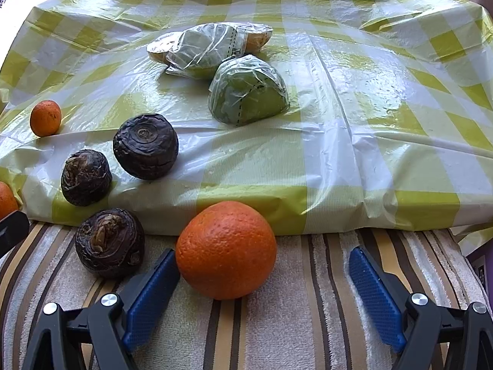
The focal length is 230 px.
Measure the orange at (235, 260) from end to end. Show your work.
Actual size ≈ 4.0 cm
Edge pixels: (193, 218), (260, 285)
Size in pixels = √((260 - 193)² + (285 - 218)²) = 95 px
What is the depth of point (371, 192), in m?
0.121
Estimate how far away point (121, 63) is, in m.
0.251
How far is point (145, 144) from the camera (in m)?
0.112
